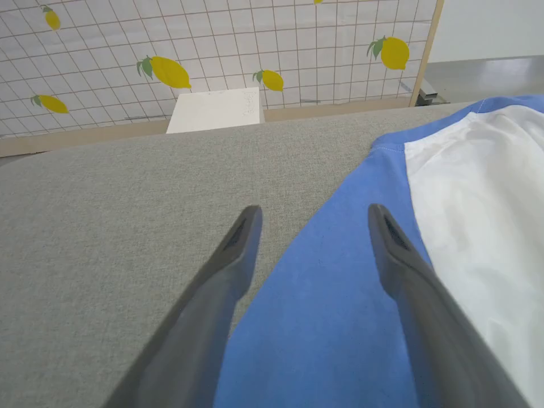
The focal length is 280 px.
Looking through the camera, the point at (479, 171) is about 0.20 metres away.
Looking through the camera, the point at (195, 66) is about 0.71 metres away.
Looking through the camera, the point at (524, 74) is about 0.93 metres away.
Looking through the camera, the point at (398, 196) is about 0.20 metres away.
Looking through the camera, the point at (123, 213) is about 0.24 metres away.
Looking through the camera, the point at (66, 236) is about 0.23 metres away.
